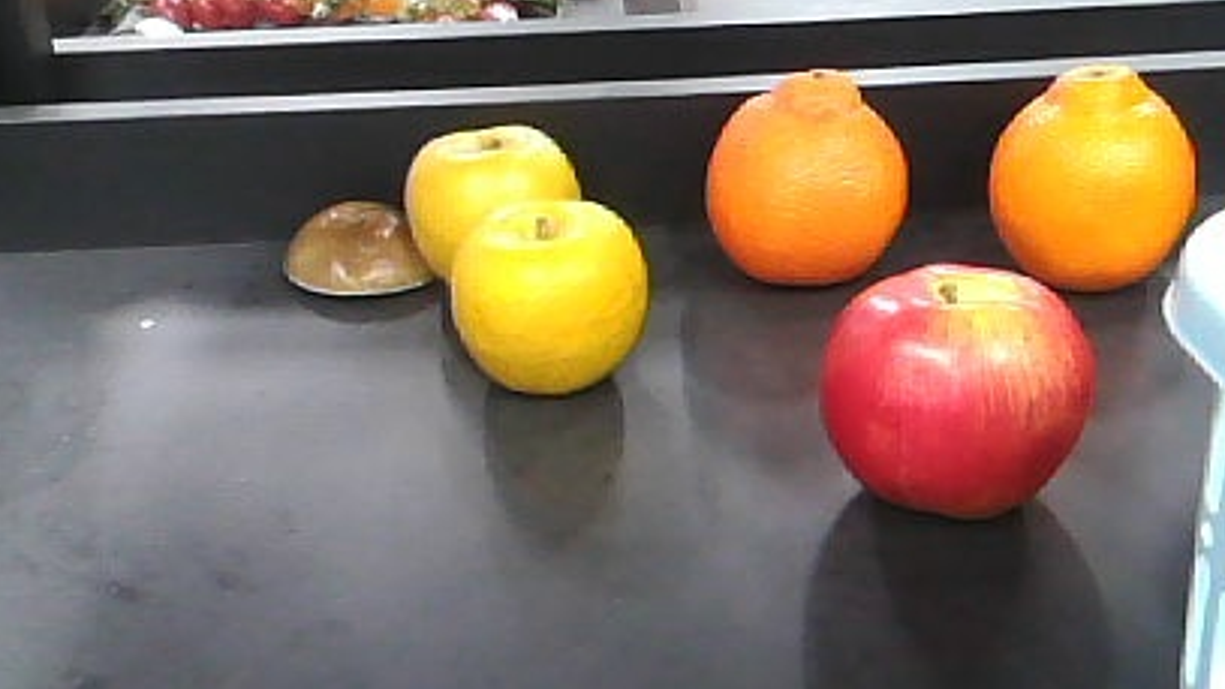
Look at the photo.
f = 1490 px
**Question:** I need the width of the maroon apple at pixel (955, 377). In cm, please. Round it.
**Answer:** About 9 cm.

